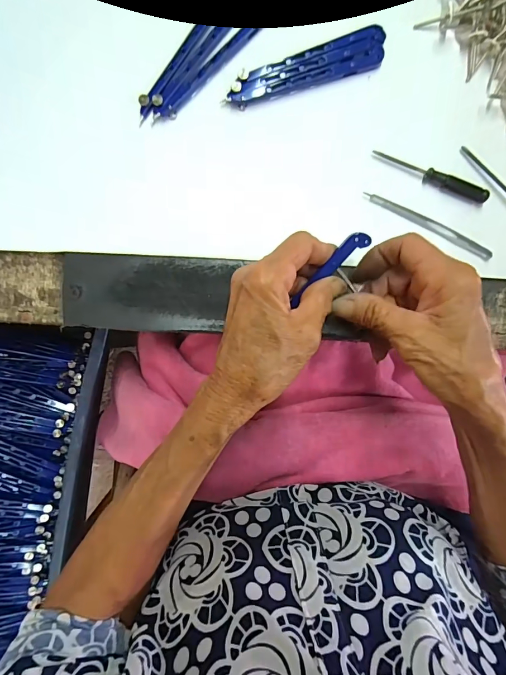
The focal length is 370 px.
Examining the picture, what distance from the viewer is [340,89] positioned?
0.910 feet

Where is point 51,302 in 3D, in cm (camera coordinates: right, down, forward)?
(-14.5, -2.5, 26.2)

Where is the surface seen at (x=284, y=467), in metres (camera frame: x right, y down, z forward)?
(0.026, 0.105, 0.295)

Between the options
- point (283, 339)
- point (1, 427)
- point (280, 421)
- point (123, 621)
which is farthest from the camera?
point (1, 427)

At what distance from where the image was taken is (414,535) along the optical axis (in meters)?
0.26

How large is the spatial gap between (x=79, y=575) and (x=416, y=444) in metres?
0.28

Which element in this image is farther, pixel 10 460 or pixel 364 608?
pixel 10 460

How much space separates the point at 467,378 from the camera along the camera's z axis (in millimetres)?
200

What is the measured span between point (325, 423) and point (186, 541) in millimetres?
141

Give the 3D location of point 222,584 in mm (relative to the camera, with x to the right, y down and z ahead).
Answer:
(-19, 153, 226)

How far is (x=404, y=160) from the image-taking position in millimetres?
279

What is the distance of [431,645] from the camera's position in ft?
0.60

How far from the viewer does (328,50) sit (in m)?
0.28

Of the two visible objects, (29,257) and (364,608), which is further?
(29,257)

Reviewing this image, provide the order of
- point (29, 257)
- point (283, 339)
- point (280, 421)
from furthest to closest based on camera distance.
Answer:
point (280, 421)
point (29, 257)
point (283, 339)

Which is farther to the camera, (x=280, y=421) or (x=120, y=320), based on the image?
(x=280, y=421)

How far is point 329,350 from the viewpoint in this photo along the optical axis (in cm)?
33.6

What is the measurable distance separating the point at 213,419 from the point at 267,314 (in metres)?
0.07

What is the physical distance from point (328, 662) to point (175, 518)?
0.368 ft

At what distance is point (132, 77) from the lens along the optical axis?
0.32 meters

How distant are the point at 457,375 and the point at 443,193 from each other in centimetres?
15.8

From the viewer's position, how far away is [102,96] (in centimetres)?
30.9

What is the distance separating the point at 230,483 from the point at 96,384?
172mm
